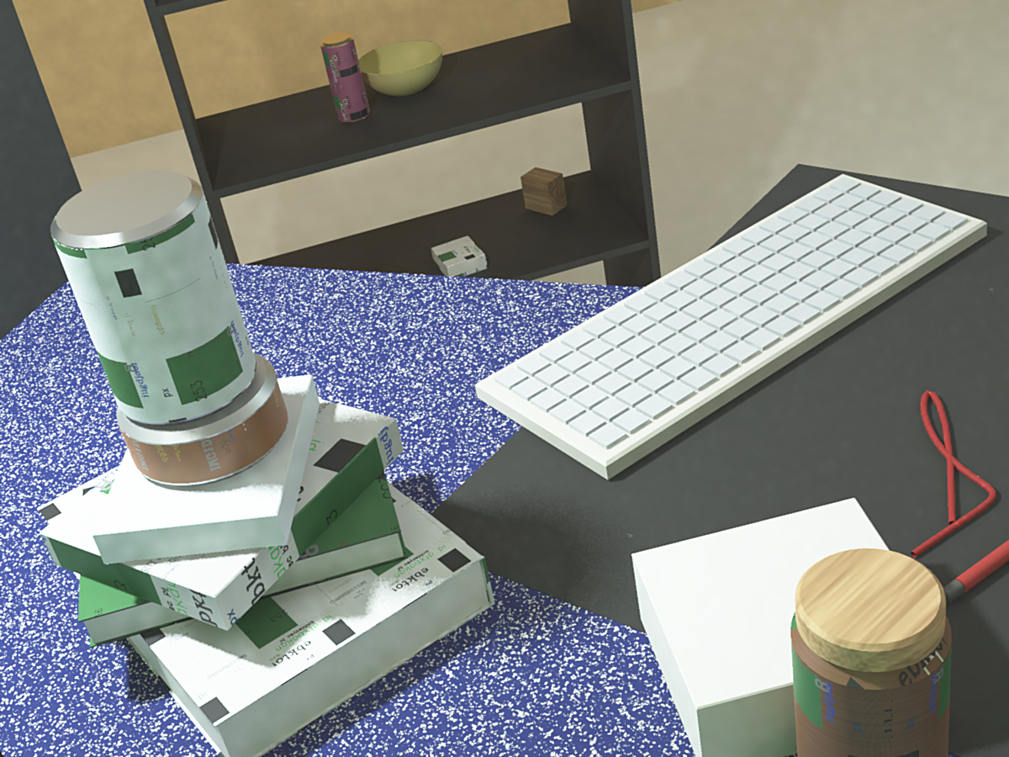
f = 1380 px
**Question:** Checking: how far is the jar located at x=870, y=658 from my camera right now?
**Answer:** Estimated at 51.9 cm.

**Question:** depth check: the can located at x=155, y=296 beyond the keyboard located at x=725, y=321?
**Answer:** nope

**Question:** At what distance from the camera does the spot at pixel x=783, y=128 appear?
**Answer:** The camera is 327.9 cm from the spot at pixel x=783, y=128.

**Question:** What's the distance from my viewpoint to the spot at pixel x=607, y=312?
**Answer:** Looks like 94.7 cm.

